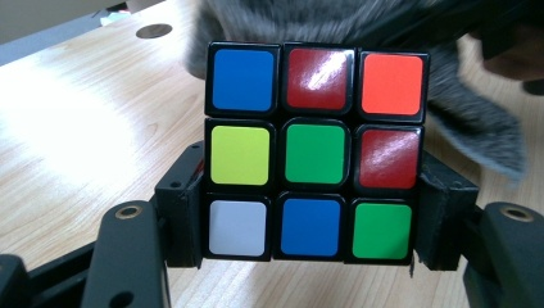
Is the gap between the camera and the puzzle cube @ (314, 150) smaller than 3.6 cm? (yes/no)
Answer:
No.
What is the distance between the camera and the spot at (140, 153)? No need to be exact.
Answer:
22 cm.
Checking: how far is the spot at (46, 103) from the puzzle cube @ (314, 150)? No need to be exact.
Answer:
31 cm.
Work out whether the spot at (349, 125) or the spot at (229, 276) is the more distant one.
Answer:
The spot at (229, 276).
